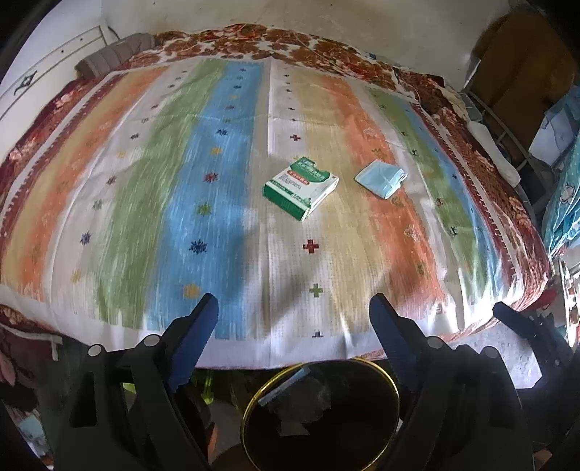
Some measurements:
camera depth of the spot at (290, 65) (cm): 61.8
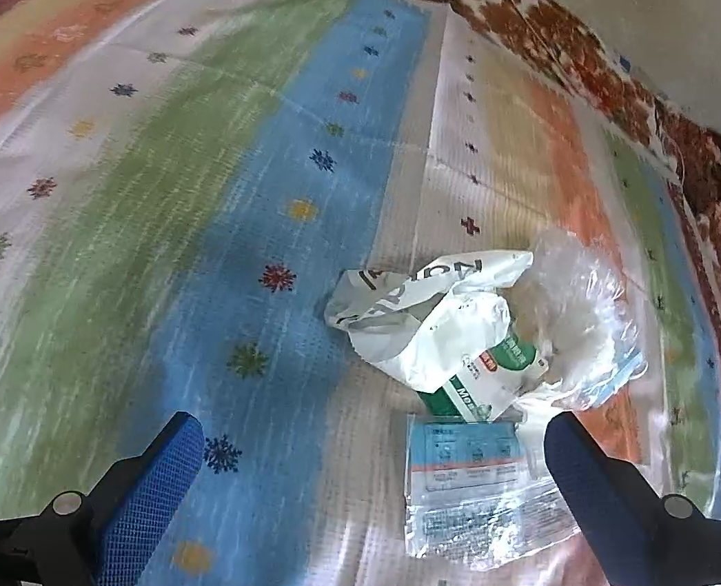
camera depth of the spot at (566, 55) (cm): 74.8
